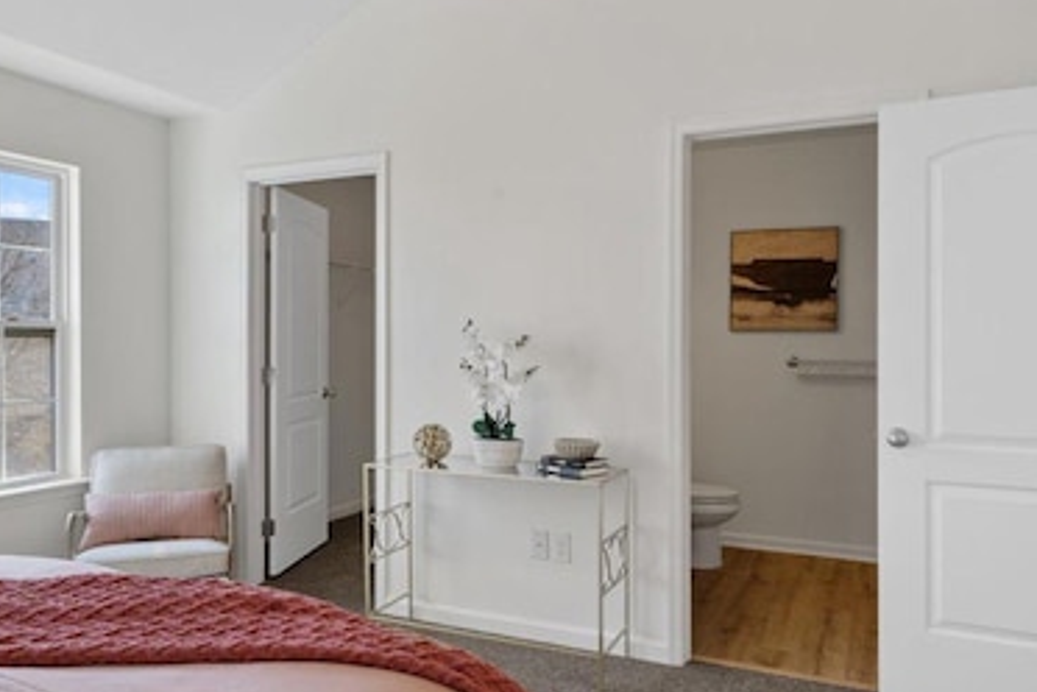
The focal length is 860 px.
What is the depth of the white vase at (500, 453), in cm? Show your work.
Edges: (472, 453), (522, 453)
Real size ~ 19.2 cm
Apparent size = 522 - 472 = 50 px
Distance from the camera = focal length * real size / apparent size = 860 * 19.2 / 50 = 330.2 cm
